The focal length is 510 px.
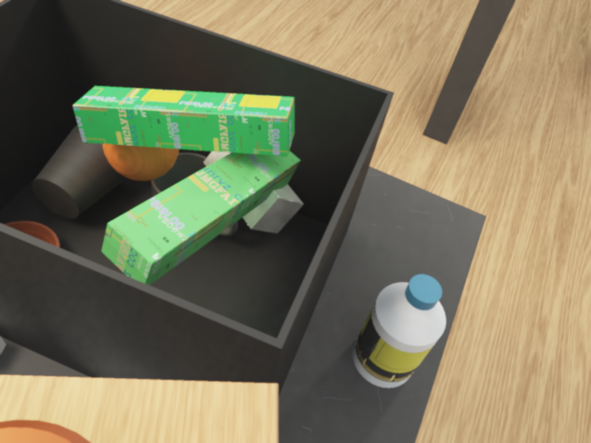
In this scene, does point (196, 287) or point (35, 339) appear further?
point (196, 287)

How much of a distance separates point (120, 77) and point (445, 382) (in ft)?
3.489

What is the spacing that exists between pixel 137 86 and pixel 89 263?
347mm

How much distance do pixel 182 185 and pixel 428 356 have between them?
1.091 feet

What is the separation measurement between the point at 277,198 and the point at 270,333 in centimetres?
15.2

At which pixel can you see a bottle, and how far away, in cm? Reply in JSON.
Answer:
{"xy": [400, 331], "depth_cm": 46.4}

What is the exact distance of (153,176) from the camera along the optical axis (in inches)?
21.50

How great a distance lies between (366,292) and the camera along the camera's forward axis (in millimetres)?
614

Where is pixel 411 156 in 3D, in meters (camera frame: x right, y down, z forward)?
(0.414, -0.234, 1.824)

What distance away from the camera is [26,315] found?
1.456 ft

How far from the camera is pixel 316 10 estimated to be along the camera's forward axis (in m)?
2.401

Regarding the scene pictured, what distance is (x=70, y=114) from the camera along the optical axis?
67.5 cm

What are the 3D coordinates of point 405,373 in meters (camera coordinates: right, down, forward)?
(0.111, 0.153, 0.513)

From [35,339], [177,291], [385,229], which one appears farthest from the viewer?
[385,229]

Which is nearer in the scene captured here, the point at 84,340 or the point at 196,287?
the point at 84,340

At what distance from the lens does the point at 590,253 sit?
5.368 feet

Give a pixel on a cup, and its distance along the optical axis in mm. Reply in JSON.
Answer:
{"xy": [75, 177], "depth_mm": 572}

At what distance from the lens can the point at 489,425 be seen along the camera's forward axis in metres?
1.229

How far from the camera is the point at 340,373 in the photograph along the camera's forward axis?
1.781ft

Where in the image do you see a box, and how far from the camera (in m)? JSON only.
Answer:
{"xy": [187, 120], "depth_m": 0.458}
